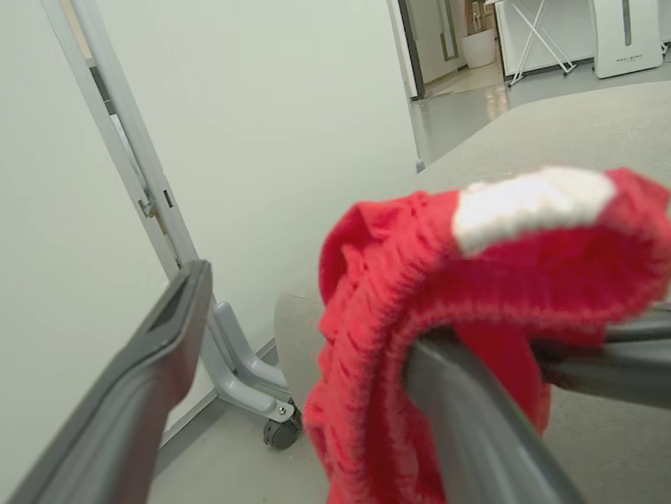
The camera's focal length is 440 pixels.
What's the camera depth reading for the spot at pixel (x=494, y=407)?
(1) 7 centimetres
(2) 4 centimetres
(1)

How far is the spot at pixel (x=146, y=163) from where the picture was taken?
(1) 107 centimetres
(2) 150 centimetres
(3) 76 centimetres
(3)

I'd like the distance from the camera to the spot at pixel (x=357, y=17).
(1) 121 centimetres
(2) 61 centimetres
(1)

